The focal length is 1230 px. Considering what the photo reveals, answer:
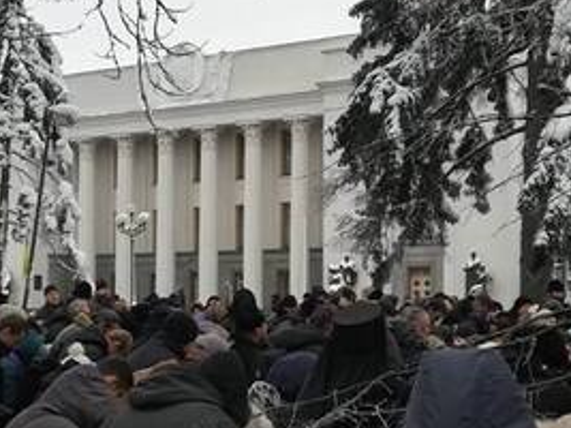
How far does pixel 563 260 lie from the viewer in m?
20.7

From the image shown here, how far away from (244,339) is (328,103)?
53565 millimetres

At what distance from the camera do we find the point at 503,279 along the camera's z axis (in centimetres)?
5545

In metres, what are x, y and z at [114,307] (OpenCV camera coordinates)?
(-2.11, 1.15, 15.04)

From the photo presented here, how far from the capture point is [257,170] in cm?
6744

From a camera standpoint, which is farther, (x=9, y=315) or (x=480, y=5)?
(x=9, y=315)

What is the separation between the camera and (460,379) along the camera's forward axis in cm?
307

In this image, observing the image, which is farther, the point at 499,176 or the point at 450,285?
the point at 450,285

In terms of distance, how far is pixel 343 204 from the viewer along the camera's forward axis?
5463 centimetres

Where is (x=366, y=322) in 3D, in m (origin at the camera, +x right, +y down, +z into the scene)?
(0.38, 0.51, 5.78)

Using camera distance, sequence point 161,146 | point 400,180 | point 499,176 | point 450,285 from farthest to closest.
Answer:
point 161,146
point 450,285
point 499,176
point 400,180

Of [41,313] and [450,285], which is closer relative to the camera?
[41,313]

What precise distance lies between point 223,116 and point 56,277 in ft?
42.6

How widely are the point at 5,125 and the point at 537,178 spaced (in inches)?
301

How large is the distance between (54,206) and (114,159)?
1211 inches

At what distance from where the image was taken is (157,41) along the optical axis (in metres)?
6.32

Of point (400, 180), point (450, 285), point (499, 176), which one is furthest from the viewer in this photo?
point (450, 285)

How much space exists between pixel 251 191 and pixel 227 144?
414 cm

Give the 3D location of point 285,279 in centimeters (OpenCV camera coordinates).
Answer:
(0, 358, 6703)

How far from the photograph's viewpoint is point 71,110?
27.9 m

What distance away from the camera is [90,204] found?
2921 inches

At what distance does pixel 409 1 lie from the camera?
6.56m

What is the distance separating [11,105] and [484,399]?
18.8ft
